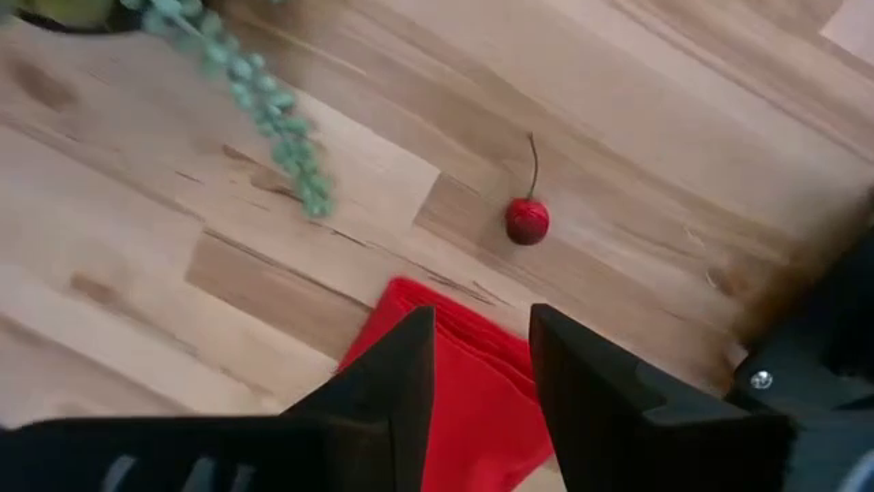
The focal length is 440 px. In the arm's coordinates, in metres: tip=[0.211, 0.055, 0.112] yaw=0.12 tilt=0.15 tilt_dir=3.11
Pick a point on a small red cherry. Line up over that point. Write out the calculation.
Small red cherry: at (527, 220)
Spot straight below the gripper: (504, 206)
Offset right in the picture ≈ 0.012 m
Offset up in the picture ≈ -0.003 m
Picture right, in the arm's axes = (cos(yaw), sin(yaw)) = (cos(0.12), sin(0.12)) = (0.993, 0.120)
Picture up, in the arm's axes = (-sin(yaw), cos(yaw)) = (-0.120, 0.993)
Move = offset right · picture right + offset up · picture up = 0.012 · (0.993, 0.120) + (-0.003) · (-0.120, 0.993) = (0.012, -0.002) m
Goal = tip + move = (0.211, 0.055) + (0.012, -0.002) = (0.223, 0.053) m
Length of the move = √(0.012² + (-0.002)²) = 0.012 m
Lined up before the move (within 0.02 m)? 0.012 < 0.02, so yes
